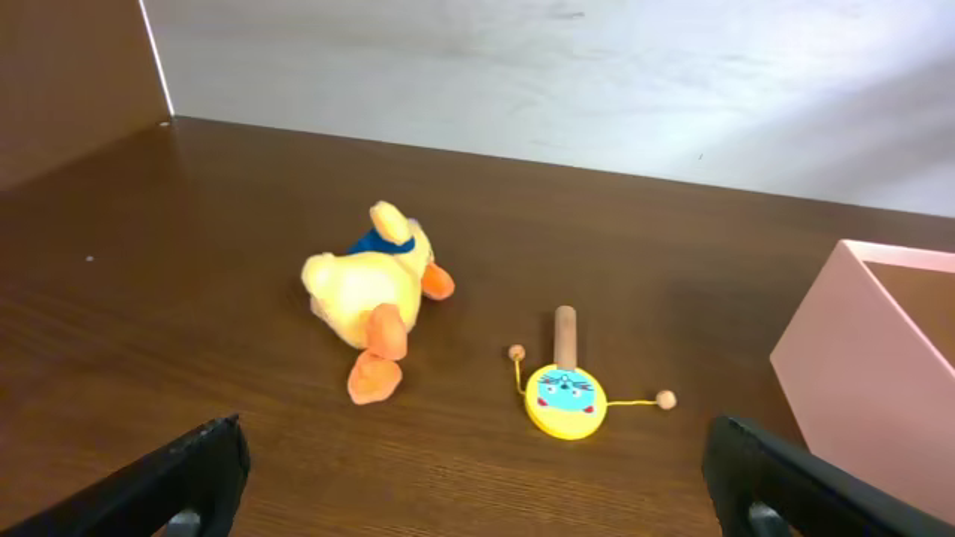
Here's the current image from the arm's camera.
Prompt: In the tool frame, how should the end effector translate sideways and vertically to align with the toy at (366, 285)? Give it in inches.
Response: left by 3 in, down by 3 in

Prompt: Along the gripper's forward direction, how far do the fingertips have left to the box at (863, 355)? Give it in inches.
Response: about 5 in

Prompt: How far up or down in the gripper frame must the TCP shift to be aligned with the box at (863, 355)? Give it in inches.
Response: down by 3 in

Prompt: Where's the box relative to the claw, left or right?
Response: right

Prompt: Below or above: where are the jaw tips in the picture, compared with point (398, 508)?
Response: above

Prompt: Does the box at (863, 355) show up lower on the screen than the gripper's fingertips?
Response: no

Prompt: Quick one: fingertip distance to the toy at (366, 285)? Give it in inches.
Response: about 9 in

